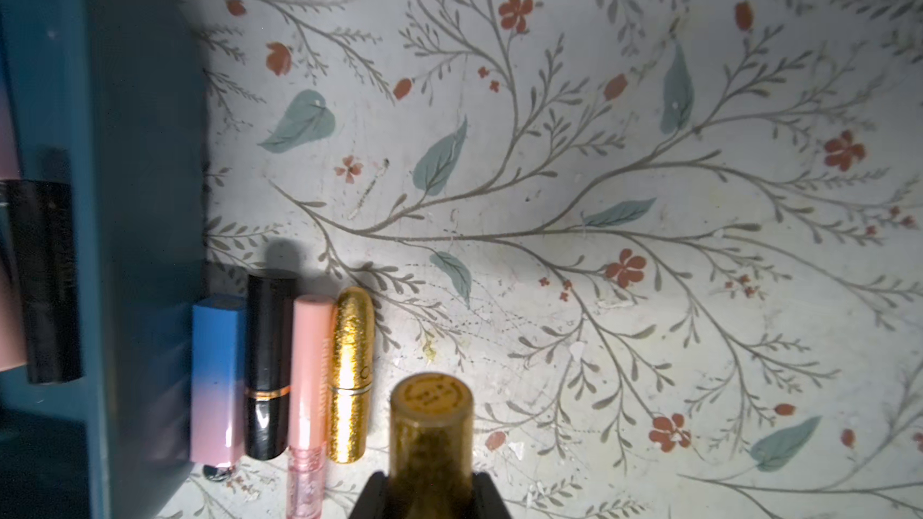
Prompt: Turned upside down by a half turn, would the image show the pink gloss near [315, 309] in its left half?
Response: no

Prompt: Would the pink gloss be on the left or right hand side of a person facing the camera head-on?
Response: right

